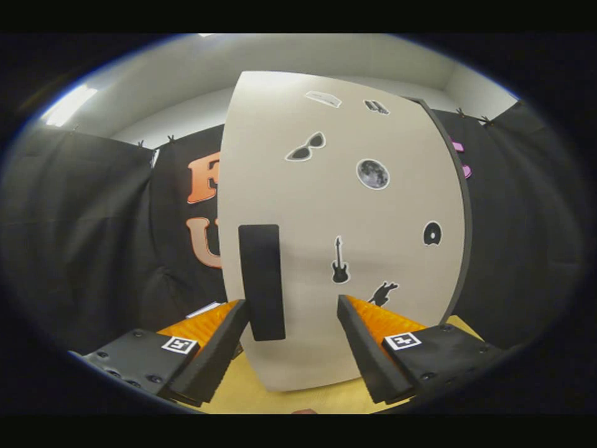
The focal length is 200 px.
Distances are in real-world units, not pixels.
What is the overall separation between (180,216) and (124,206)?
0.35 m

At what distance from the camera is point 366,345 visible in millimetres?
82

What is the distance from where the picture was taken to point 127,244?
0.77 meters

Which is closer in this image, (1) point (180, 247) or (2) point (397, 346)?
(2) point (397, 346)

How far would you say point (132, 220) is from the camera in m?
0.81

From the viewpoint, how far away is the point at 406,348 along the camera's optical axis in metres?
0.07

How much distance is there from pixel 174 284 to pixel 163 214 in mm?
408

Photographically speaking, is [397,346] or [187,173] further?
[187,173]

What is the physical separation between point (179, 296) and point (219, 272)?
1.027ft

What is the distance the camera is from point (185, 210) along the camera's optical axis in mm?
842

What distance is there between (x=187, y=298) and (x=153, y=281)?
0.20 meters

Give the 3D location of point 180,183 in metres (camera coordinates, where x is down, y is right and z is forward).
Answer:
(-0.233, -0.566, 0.852)

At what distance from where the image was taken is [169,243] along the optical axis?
0.85 metres

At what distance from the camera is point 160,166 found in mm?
891

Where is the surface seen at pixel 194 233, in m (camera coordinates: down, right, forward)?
(0.046, -0.467, 0.831)

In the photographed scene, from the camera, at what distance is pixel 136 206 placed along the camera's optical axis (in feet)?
2.74

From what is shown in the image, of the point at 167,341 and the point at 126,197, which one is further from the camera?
the point at 126,197
